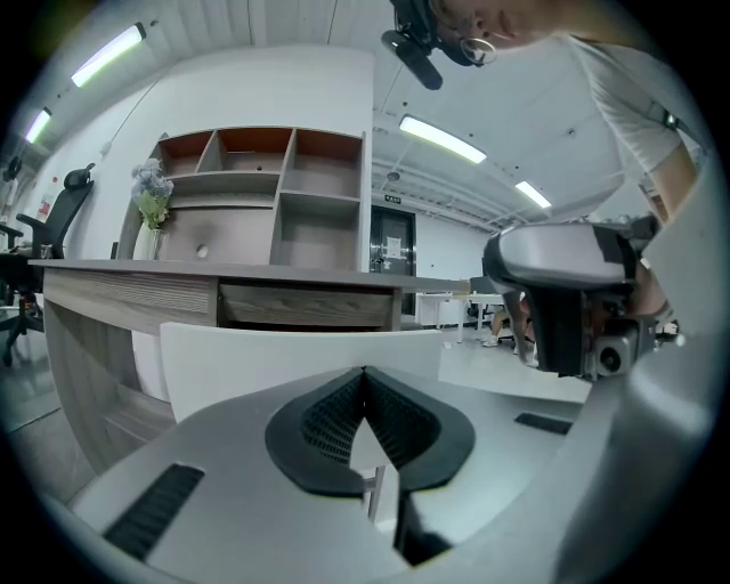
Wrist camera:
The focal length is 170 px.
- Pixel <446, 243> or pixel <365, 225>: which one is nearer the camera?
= pixel <365, 225>
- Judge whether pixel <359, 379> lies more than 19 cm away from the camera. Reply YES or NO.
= NO
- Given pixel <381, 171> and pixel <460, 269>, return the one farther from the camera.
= pixel <460, 269>
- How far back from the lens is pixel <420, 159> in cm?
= 220
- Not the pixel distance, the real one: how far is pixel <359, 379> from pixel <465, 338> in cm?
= 327
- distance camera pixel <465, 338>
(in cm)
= 272
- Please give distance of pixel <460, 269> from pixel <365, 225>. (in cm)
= 384
